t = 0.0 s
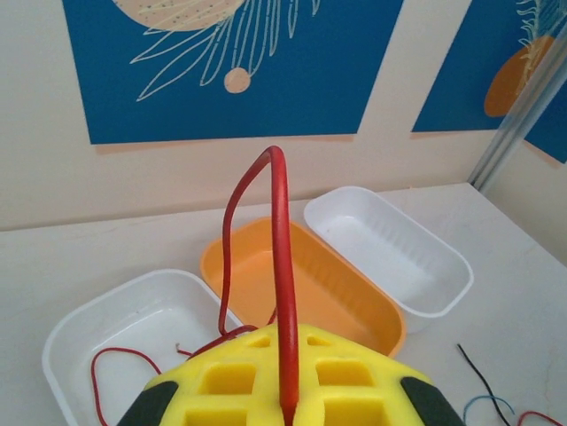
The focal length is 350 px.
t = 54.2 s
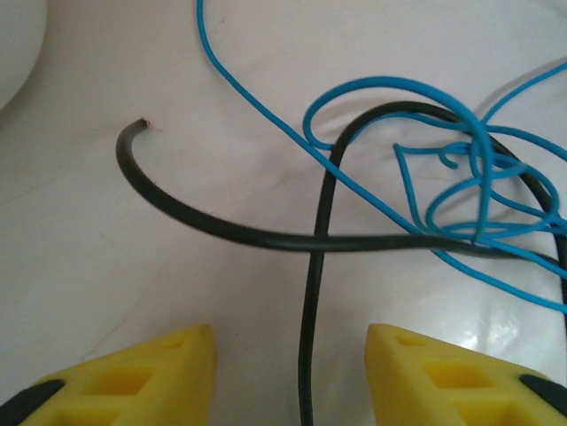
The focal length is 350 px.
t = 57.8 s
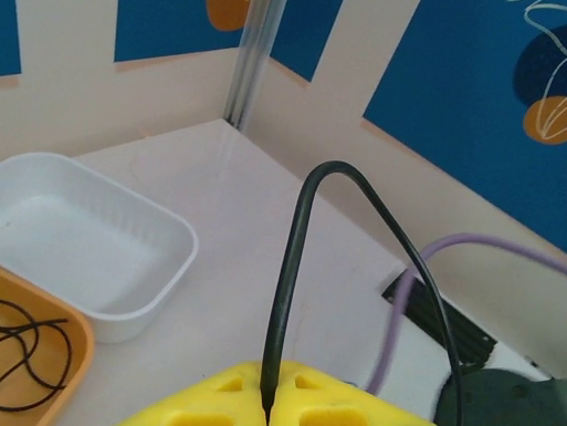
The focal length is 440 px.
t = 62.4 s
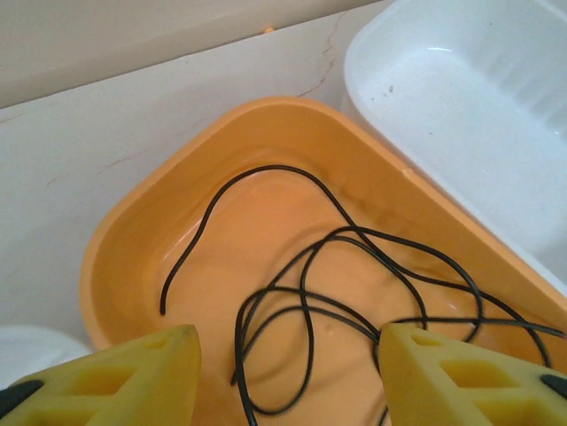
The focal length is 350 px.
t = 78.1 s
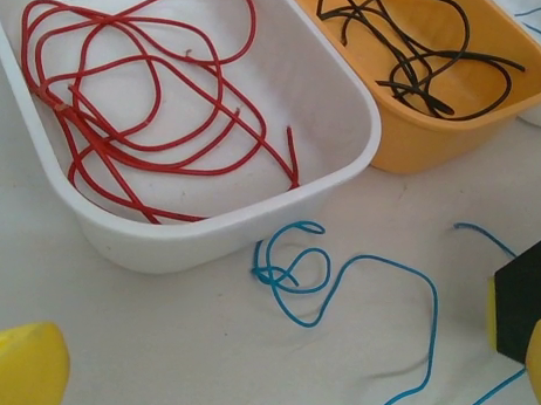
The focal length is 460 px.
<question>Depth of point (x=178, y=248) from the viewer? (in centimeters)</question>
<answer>~19.1 centimeters</answer>
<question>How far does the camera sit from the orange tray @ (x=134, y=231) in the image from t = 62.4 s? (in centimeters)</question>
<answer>~17.7 centimeters</answer>
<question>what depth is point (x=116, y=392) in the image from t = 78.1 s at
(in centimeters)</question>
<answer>~20.2 centimeters</answer>
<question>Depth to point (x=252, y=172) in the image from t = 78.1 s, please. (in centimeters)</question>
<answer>~27.7 centimeters</answer>
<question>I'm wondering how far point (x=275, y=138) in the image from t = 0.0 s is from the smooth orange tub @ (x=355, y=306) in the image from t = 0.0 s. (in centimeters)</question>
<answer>~28.0 centimeters</answer>
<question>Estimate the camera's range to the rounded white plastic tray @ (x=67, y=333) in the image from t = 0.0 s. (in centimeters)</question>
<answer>~33.4 centimeters</answer>
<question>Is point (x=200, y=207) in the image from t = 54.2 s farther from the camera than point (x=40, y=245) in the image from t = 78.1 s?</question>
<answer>no</answer>
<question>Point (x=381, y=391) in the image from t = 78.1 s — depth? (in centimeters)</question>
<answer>~22.7 centimeters</answer>
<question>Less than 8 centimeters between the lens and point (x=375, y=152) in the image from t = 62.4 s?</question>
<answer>no</answer>
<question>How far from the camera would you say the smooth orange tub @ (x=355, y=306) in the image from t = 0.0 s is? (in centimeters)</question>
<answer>~46.4 centimeters</answer>
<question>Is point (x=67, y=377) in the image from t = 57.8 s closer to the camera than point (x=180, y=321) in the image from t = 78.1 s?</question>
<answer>no</answer>
